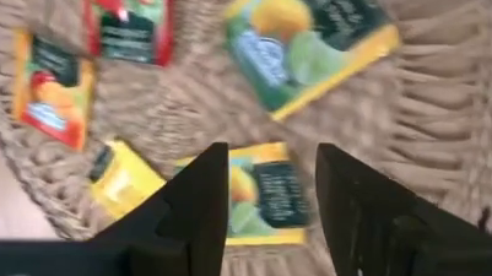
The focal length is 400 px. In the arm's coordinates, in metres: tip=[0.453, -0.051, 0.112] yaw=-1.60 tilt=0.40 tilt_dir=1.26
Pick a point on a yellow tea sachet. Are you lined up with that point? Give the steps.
Yellow tea sachet: pixel (312, 30)
Going straight down, the gripper lands at: (328, 91)
Error right in the image ~ -0.010 m
Error up in the image ~ 0.032 m
Image right, in the arm's axes = (cos(yaw), sin(yaw)) = (cos(-1.60), sin(-1.60)) = (-0.029, -1.000)
Image up, in the arm's axes = (-sin(yaw), cos(yaw)) = (1.000, -0.029)
Move = error right * image right + error up * image up = -0.010 * (-0.029, -1.000) + 0.032 * (1.000, -0.029) = (0.032, 0.009) m
Goal = tip + move = (0.453, -0.051) + (0.032, 0.009) = (0.485, -0.042) m
Distance to move = sqrt(0.032**2 + 0.009**2) = 0.033 m
Lined up (within 0.02 m)? 0.033 >= 0.02, so no
